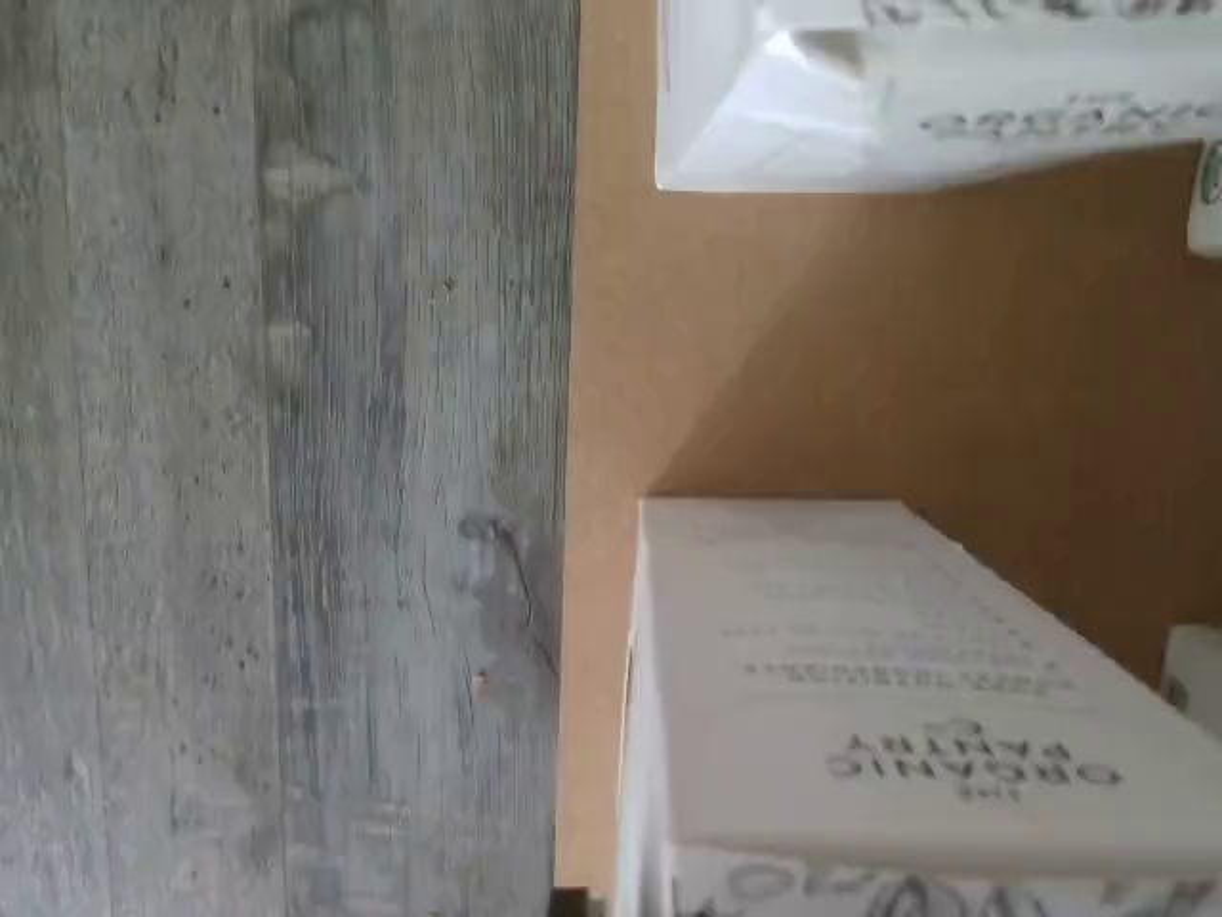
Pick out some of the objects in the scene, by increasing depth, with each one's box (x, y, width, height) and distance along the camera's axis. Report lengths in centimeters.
1. white cardboard box: [655, 0, 567, 191]; 11.7 cm
2. white cardboard box: [615, 499, 607, 418]; 13.7 cm
3. brown cardboard sheet: [558, 0, 664, 890]; 27.7 cm

